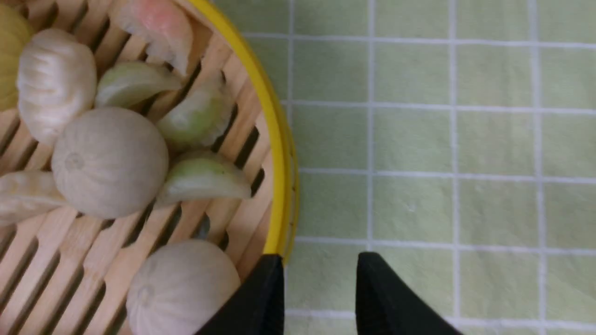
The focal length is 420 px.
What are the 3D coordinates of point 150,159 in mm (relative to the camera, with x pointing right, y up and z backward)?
(-70, 7, -188)

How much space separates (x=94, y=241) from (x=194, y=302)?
7.9 centimetres

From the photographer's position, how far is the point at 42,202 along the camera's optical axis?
203mm

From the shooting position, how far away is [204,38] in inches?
8.77

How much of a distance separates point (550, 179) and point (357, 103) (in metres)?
0.117

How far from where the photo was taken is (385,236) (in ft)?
0.783

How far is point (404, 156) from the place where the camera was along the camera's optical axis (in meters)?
0.243

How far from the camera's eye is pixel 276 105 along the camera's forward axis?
191 mm

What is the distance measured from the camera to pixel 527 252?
23.7 centimetres

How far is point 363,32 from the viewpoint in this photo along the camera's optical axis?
250 millimetres

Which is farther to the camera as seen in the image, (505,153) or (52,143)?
(505,153)

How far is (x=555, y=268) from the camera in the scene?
23.6cm

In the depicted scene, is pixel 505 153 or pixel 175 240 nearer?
pixel 175 240

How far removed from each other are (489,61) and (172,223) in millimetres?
200

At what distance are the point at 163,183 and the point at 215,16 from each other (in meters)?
0.080

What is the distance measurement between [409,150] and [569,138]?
9.1cm

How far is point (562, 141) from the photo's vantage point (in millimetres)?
242

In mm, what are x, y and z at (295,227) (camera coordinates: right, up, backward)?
(-6, -29, -231)

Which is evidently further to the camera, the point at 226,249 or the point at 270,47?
the point at 270,47

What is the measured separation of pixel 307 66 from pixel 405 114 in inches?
2.52

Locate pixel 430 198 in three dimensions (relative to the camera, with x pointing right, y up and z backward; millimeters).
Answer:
(70, -13, -240)
